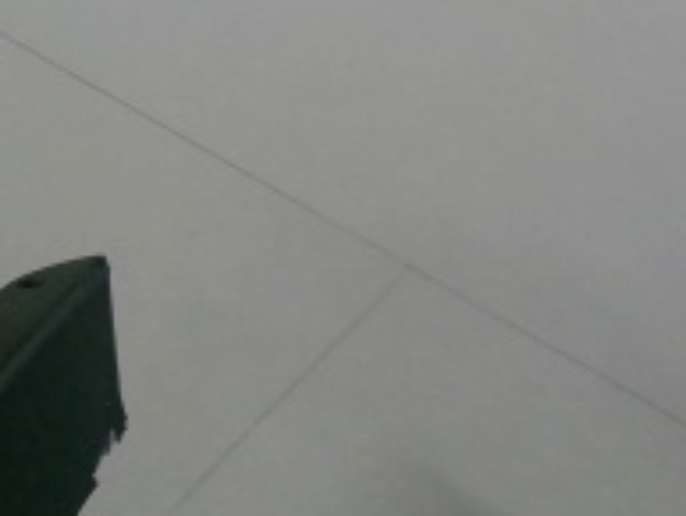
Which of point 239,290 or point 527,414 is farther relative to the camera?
point 239,290

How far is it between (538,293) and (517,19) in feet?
0.359

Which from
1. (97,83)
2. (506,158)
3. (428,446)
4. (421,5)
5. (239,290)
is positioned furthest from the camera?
(421,5)

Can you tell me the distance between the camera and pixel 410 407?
0.498 ft

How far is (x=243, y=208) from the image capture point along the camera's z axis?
0.187 m

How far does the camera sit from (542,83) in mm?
220

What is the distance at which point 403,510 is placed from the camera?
138 millimetres

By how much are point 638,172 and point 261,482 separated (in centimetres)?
12.3

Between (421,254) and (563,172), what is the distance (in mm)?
47

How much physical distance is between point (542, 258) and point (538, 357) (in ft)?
0.091

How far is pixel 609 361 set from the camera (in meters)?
0.159

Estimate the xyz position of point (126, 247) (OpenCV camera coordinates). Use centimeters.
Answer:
(-5.0, -0.2, 17.9)

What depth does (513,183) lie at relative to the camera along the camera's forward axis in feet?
0.634

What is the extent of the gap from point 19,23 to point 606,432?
8.11 inches

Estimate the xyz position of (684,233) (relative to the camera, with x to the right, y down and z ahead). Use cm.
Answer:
(8.1, -0.6, 18.2)

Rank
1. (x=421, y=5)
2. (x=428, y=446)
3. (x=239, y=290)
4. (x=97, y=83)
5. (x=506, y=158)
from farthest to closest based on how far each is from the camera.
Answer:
1. (x=421, y=5)
2. (x=97, y=83)
3. (x=506, y=158)
4. (x=239, y=290)
5. (x=428, y=446)

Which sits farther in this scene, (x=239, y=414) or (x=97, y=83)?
(x=97, y=83)

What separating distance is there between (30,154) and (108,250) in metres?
0.043

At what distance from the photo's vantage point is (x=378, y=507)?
0.139 metres

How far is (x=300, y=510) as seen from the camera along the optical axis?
0.138 metres

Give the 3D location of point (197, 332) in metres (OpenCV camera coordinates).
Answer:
(-0.031, 0.016, 0.164)

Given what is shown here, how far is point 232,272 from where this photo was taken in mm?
174

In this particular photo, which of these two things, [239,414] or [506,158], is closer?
[239,414]
